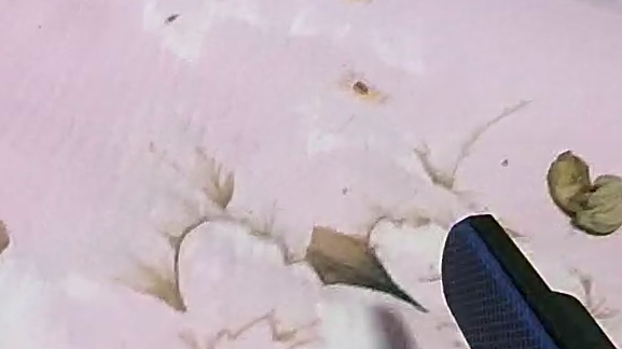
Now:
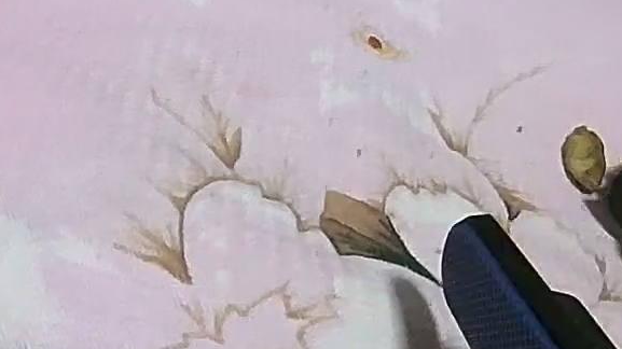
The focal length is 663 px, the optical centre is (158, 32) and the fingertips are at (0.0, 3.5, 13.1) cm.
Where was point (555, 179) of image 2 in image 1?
[540, 206]
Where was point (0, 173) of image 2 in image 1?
[12, 219]
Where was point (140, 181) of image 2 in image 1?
[139, 222]
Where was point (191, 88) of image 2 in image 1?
[186, 139]
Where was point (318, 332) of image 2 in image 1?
out of view
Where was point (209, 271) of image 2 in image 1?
[202, 301]
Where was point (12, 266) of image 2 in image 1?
[23, 299]
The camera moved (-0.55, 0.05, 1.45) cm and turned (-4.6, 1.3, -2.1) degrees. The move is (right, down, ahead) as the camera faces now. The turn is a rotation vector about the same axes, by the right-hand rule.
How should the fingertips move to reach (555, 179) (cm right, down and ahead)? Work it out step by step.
In image 1: (540, 206)
Lens distortion: too large to triangulate
Depth ≈ 16.7 cm
Right of the camera ≈ 11.7 cm
Down from the camera ≈ 4.4 cm
From the fingertips = (right, down, depth) − fingertips = (11.7, 4.4, 16.7) − (0.0, 3.5, 13.1) = (11.7, 0.9, 3.6) cm
Between the fingers? no
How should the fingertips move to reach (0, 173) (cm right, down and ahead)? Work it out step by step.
In image 1: (12, 219)
Lens distortion: too large to triangulate
Depth ≈ 12.7 cm
Right of the camera = (x − centre x) × depth ÷ focal length = (0 − 158) × 12.7 ÷ 663 = -3.0 cm
Down from the camera = (y − centre y) × depth ÷ focal length = (173 − 32) × 12.7 ÷ 663 = 2.7 cm
From the fingertips = (right, down, depth) − fingertips = (-3.0, 2.7, 12.7) − (0.0, 3.5, 13.1) = (-3.0, -0.8, -0.4) cm
Between the fingers? maybe
